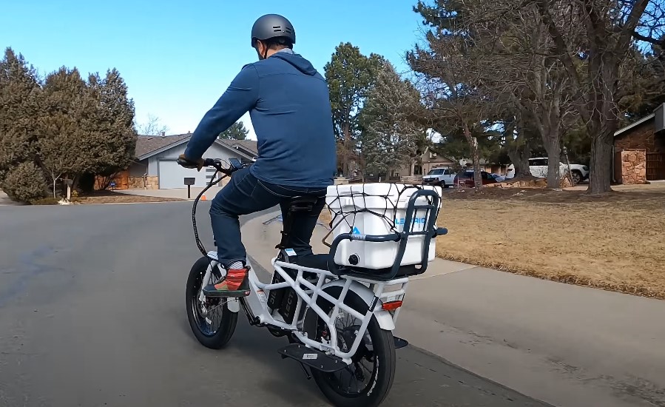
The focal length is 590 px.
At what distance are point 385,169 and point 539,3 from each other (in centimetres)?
3929

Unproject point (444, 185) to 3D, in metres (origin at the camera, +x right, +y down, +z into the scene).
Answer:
(8.67, -1.41, 45.81)

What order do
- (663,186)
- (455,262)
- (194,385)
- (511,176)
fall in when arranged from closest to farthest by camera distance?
(194,385) → (455,262) → (663,186) → (511,176)

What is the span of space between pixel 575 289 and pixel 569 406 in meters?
3.19

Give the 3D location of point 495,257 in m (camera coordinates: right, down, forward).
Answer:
(2.46, 0.81, 8.90)

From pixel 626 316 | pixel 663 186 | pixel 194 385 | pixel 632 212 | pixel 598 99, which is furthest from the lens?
pixel 663 186

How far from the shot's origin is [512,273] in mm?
7879

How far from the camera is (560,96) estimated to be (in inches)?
1096

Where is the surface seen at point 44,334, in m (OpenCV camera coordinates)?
(-2.52, 1.15, 5.16)

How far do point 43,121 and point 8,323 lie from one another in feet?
87.8

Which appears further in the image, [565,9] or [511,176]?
[511,176]

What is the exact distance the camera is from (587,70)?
2147 centimetres

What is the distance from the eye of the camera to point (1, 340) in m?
4.99

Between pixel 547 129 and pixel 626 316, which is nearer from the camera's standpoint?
pixel 626 316

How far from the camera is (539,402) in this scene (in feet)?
12.8

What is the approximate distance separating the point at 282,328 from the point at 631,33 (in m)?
16.7

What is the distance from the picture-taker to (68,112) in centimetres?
3089

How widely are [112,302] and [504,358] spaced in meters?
4.12

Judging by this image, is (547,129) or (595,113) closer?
(595,113)

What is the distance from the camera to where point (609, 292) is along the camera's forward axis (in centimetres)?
658

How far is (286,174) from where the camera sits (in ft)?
12.3

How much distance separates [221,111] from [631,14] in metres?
16.4

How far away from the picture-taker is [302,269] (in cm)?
387
